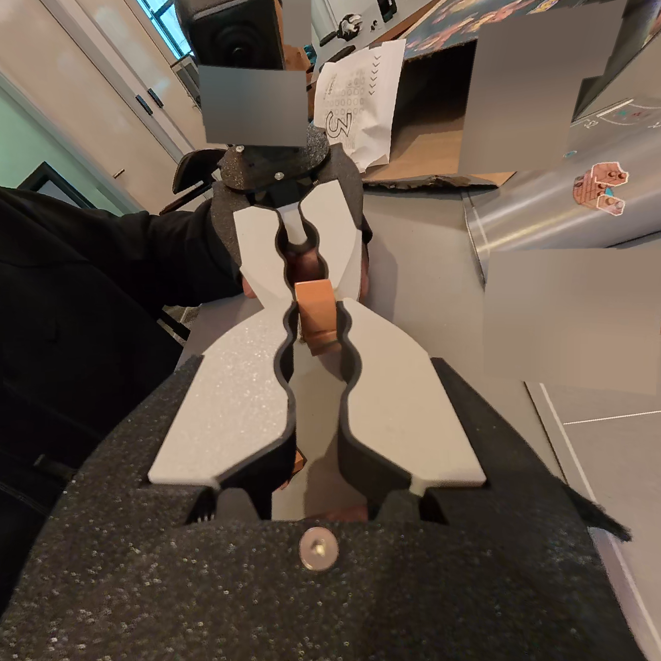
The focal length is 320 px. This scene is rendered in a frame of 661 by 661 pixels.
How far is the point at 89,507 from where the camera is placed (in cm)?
5.7

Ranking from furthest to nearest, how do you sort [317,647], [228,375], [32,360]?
[32,360]
[228,375]
[317,647]

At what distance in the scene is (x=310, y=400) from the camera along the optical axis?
22.2 cm

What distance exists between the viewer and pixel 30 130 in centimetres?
190.8

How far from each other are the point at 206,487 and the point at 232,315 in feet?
0.98

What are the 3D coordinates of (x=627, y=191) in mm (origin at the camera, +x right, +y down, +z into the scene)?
(141, -66, 159)

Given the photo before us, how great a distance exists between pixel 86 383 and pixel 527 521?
0.32 metres

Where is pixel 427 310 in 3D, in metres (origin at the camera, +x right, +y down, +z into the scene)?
(0.065, -0.013, 0.220)

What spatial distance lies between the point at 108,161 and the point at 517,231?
2.90m

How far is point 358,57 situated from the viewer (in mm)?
345

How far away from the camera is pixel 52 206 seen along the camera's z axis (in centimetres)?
33.2

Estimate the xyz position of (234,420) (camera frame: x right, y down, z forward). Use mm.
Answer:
(-22, 21, 74)

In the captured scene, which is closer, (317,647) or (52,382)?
(317,647)

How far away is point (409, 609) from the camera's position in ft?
0.15

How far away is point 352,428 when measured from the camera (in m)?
0.07

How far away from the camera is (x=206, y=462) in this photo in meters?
0.07

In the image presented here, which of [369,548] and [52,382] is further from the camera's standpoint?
[52,382]

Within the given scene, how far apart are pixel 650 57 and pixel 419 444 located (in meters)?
0.40

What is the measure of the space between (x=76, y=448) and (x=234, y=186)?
0.751 ft

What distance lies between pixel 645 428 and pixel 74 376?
1.180 feet

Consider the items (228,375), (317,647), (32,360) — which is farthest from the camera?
(32,360)

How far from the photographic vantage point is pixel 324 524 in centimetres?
5.3

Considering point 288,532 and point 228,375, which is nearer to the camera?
point 288,532
